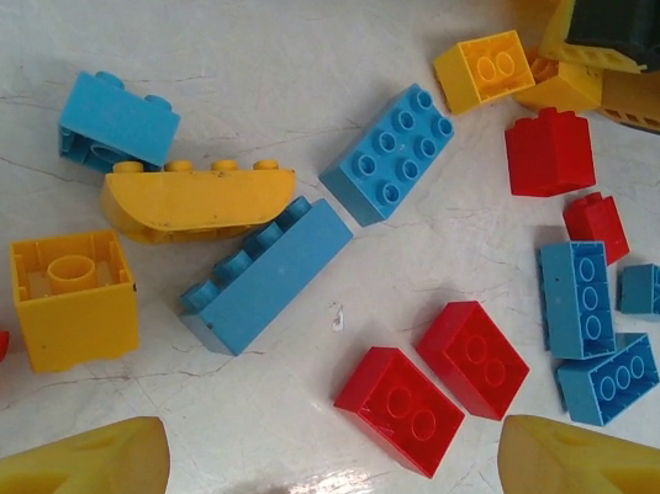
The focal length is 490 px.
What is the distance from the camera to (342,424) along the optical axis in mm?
206

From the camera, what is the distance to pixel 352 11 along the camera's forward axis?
0.24m

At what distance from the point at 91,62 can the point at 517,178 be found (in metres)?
0.22

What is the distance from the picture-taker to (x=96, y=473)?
0.07m

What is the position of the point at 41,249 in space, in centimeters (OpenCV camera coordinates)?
(-9.1, 0.1, 15.1)

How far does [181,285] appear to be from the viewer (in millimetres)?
182

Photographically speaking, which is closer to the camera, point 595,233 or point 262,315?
point 262,315

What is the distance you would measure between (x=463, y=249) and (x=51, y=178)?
0.19 m

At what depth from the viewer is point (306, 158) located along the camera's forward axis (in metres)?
0.22

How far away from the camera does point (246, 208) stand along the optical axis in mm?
165

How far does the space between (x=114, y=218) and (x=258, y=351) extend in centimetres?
7.4

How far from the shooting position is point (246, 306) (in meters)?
0.16

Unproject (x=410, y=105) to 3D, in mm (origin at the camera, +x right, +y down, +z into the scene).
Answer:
(37, -65, 225)

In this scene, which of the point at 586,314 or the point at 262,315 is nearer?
the point at 262,315

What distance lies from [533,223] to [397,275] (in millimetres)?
106

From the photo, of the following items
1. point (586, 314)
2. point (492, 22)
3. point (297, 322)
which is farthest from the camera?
point (492, 22)

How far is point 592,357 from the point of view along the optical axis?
25.8 cm

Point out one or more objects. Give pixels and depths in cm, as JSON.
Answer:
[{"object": "square yellow brick", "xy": [73, 298], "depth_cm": 13.7}, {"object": "long blue brick", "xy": [268, 275], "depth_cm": 16.6}, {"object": "blue eight-stud brick", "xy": [389, 152], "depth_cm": 20.8}]
